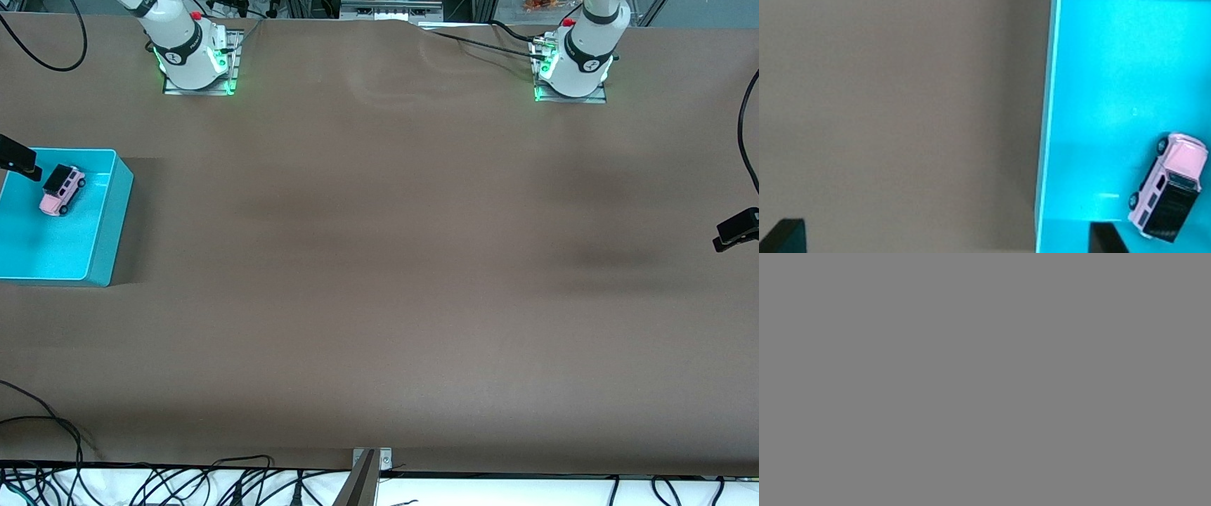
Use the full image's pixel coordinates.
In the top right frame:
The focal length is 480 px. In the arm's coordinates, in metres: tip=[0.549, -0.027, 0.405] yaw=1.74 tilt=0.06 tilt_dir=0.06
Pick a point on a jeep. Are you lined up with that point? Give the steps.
Jeep: at (1168, 186)
Where the gripper would land: (973, 51)
Gap right in the image ≈ 0.209 m
Gap up in the image ≈ -0.143 m
Image right, in the arm's axes = (cos(yaw), sin(yaw)) = (cos(1.74), sin(1.74)) = (-0.168, 0.986)
Image up, in the arm's axes = (-sin(yaw), cos(yaw)) = (-0.986, -0.168)
Move = gap right × image right + gap up × image up = 0.209 × (-0.168, 0.986) + (-0.143) × (-0.986, -0.168) = (0.106, 0.230) m
Target = tip + move = (0.549, -0.027) + (0.106, 0.230) = (0.655, 0.203) m
Length of the move = √(0.106² + 0.230²) = 0.253 m
Lined up (within 0.02 m)? 0.253 ≥ 0.02, so no
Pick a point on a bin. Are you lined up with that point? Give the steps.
Bin: at (1168, 56)
Where the gripper would land: (973, 51)
Gap right in the image ≈ 0.219 m
Gap up in the image ≈ -0.008 m
Image right, in the arm's axes = (cos(yaw), sin(yaw)) = (cos(1.74), sin(1.74)) = (-0.168, 0.986)
Image up, in the arm's axes = (-sin(yaw), cos(yaw)) = (-0.986, -0.168)
Move = gap right × image right + gap up × image up = 0.219 × (-0.168, 0.986) + (-0.008) × (-0.986, -0.168) = (-0.029, 0.217) m
Target = tip + move = (0.549, -0.027) + (-0.029, 0.217) = (0.520, 0.190) m
Length of the move = √((-0.029)² + 0.217²) = 0.219 m
Lined up (within 0.02 m)? 0.219 ≥ 0.02, so no
